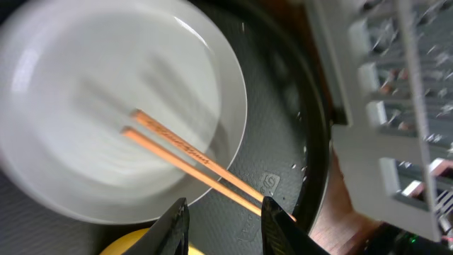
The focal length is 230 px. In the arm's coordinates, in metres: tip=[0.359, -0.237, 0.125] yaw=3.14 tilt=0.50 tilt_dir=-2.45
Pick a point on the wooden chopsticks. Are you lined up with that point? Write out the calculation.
Wooden chopsticks: pixel (190, 151)
Going straight down, the gripper lands at: (179, 154)
Error right in the picture ≈ 0.009 m
Error up in the picture ≈ 0.002 m
Picture right, in the arm's axes = (cos(yaw), sin(yaw)) = (cos(3.14), sin(3.14)) = (-1.000, 0.002)
Picture up, in the arm's axes = (-sin(yaw), cos(yaw)) = (-0.002, -1.000)
Move = error right · picture right + error up · picture up = 0.009 · (-1.000, 0.002) + 0.002 · (-0.002, -1.000) = (-0.009, -0.002) m
Target = tip + move = (0.359, -0.237) + (-0.009, -0.002) = (0.350, -0.239) m
Length of the move = √((-0.009)² + (-0.002)²) = 0.009 m
Lined up (within 0.02 m)? 0.009 < 0.02, so yes
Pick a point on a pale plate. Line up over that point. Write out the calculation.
Pale plate: pixel (85, 106)
Going straight down, the gripper lands at: (179, 154)
Error right in the picture ≈ -0.066 m
Error up in the picture ≈ 0.037 m
Picture right, in the arm's axes = (cos(yaw), sin(yaw)) = (cos(3.14), sin(3.14)) = (-1.000, 0.002)
Picture up, in the arm's axes = (-sin(yaw), cos(yaw)) = (-0.002, -1.000)
Move = error right · picture right + error up · picture up = -0.066 · (-1.000, 0.002) + 0.037 · (-0.002, -1.000) = (0.066, -0.037) m
Target = tip + move = (0.359, -0.237) + (0.066, -0.037) = (0.425, -0.274) m
Length of the move = √(0.066² + (-0.037)²) = 0.076 m
Lined up already (within 0.02 m)? 0.076 ≥ 0.02, so no
